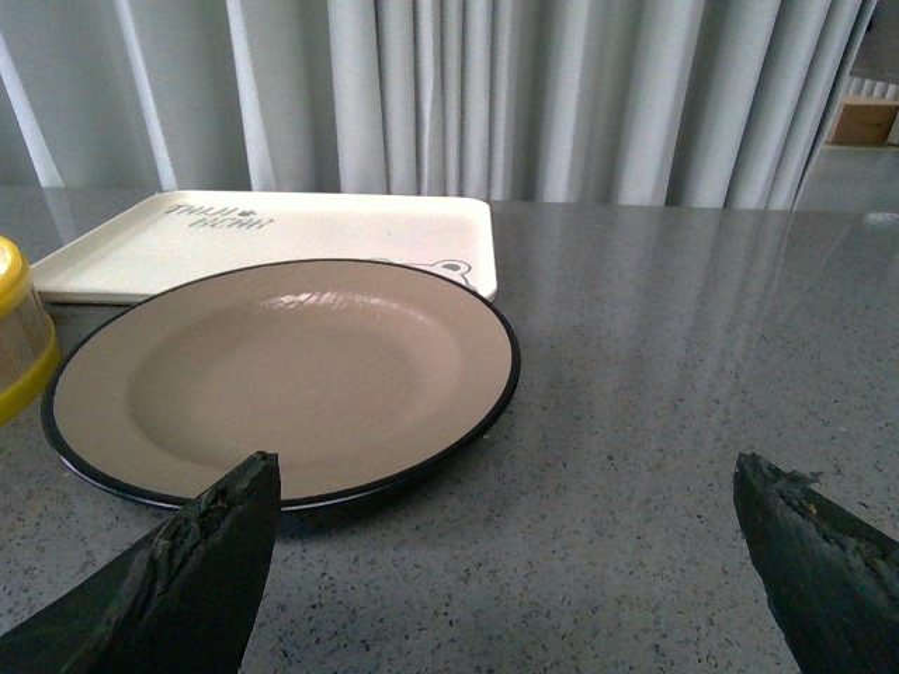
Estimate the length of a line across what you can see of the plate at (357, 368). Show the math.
Physical size ≈ 21.0 cm
Edges: (51, 384), (514, 384)
Size in pixels = 514 - 51 = 463 px
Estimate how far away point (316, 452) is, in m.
0.277
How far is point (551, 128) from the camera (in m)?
0.665
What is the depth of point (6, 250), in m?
0.337
